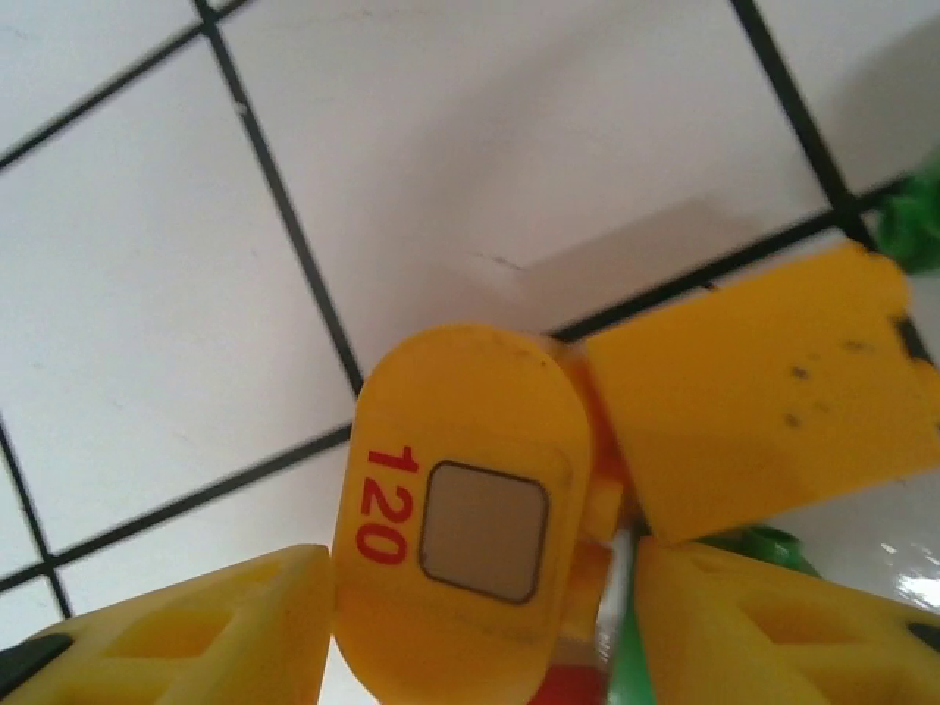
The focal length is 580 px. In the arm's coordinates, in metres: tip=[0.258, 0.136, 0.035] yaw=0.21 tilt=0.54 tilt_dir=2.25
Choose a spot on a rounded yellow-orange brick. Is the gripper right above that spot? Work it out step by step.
Rounded yellow-orange brick: pixel (456, 501)
Spot straight below the gripper: (482, 572)
Gap right in the image ≈ -0.002 m
Gap up in the image ≈ 0.013 m
Image right, in the arm's axes = (cos(yaw), sin(yaw)) = (cos(0.21), sin(0.21)) = (0.978, 0.208)
Image up, in the arm's axes = (-sin(yaw), cos(yaw)) = (-0.208, 0.978)
Move = gap right × image right + gap up × image up = -0.002 × (0.978, 0.208) + 0.013 × (-0.208, 0.978) = (-0.005, 0.012) m
Goal = tip + move = (0.258, 0.136) + (-0.005, 0.012) = (0.253, 0.148) m
Distance to move = √((-0.005)² + 0.012²) = 0.013 m
Lined up (within 0.02 m)? 0.013 < 0.02, so yes
